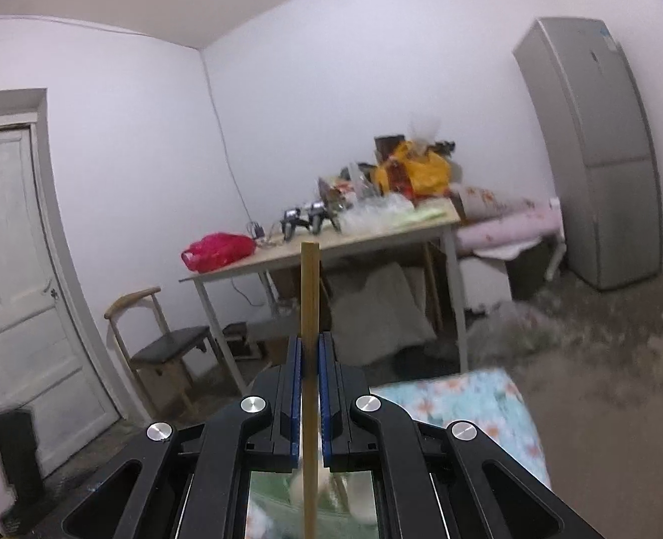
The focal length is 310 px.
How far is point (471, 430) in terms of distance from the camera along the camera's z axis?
66 mm

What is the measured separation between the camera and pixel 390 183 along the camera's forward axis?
4.601 ft

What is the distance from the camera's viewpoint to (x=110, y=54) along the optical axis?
1.364m

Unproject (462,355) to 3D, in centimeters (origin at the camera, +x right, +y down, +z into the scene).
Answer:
(49.8, 32.3, 105.5)

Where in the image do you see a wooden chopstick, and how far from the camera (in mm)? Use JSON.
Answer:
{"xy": [309, 341], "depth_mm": 110}

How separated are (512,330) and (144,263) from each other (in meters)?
1.991

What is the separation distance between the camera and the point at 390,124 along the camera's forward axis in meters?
1.967

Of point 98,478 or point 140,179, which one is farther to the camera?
point 140,179

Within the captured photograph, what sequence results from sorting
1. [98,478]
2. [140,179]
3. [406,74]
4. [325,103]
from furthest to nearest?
[325,103] > [406,74] > [140,179] > [98,478]

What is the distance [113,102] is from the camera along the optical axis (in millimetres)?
1434

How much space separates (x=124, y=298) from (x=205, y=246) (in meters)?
0.648

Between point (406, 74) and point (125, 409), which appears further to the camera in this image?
point (406, 74)

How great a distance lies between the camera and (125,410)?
4.566 feet

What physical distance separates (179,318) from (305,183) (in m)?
1.346

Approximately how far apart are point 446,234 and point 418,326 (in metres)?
0.760

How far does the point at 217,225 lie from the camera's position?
7.357 ft

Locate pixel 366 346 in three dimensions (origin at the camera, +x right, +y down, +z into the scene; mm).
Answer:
(179, 387, 1521)

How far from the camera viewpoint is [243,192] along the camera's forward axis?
2.526 m
